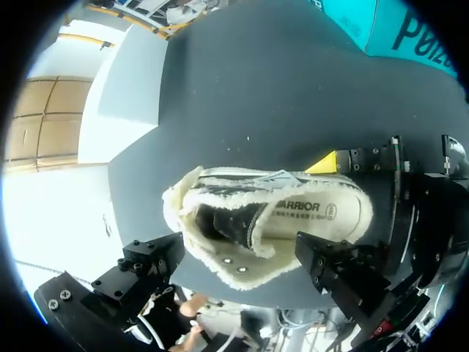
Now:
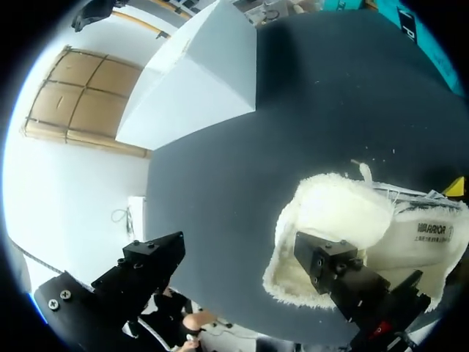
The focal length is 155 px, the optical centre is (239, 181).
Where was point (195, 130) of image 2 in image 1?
[129, 143]
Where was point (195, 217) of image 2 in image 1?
[140, 209]
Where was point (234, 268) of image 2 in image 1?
hidden
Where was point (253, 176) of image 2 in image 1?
[162, 174]
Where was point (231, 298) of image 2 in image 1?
hidden
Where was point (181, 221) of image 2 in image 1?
[134, 214]
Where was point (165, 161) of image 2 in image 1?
[117, 170]
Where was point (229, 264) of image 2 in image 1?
hidden
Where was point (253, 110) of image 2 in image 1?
[157, 125]
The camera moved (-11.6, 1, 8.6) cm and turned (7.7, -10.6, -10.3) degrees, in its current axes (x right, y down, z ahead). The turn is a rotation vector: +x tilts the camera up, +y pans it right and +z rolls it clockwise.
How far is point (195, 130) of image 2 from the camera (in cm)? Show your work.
Same point in image 1: (129, 143)
Lens distortion: too large to triangulate
Depth ~ 30.1 cm
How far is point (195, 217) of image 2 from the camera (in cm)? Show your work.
Same point in image 1: (140, 209)
Lens distortion: too large to triangulate
Depth ~ 27.3 cm
